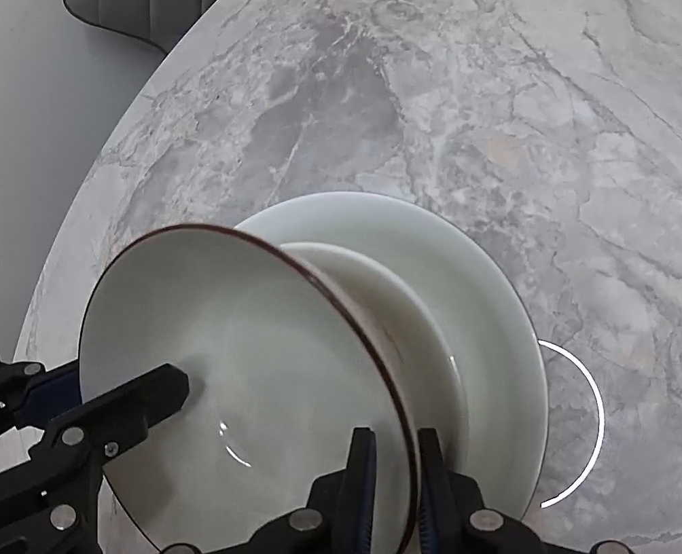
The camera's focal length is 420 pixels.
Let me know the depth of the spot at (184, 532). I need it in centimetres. 13.4 centimetres
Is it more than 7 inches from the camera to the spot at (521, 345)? No
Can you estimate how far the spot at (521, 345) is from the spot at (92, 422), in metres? 0.144 metres
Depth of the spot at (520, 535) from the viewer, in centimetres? 6.3 centimetres
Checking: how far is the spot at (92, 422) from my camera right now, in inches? 4.1 inches
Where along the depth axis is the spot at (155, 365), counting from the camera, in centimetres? 14.6 centimetres
